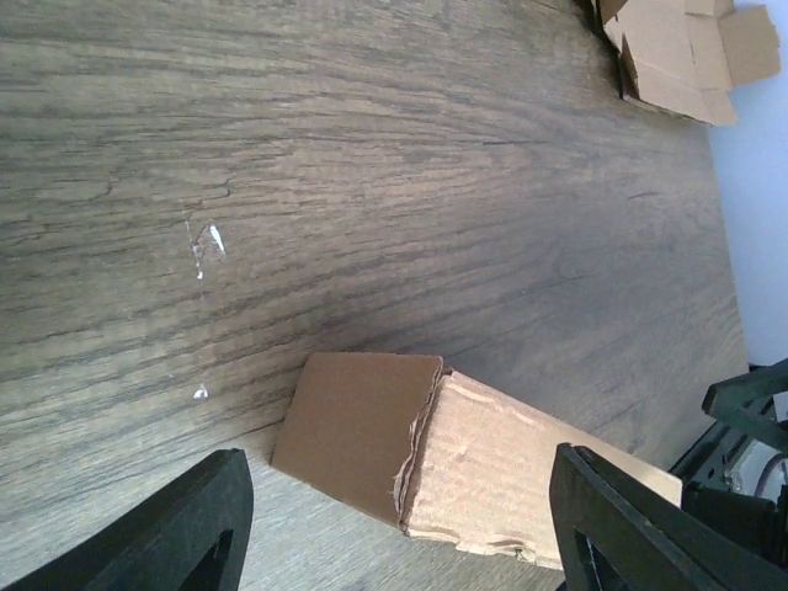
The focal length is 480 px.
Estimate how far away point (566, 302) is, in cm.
35.7
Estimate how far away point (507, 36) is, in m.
0.343
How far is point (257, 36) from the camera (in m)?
0.221
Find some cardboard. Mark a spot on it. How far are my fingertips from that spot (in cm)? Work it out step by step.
Where the fingertips would meet: at (402, 475), depth ≈ 9.5 cm
Cardboard: at (398, 436), depth ≈ 14.9 cm
Forward = object depth - fingertip depth = 14.9 - 9.5 = 5.4 cm
Right of the fingertips ≈ -0.1 cm
Down from the fingertips ≈ 0.7 cm
Total distance = sqrt(forward^2 + right^2 + down^2) = sqrt(5.4^2 + (-0.1)^2 + 0.7^2) = 5.4 cm
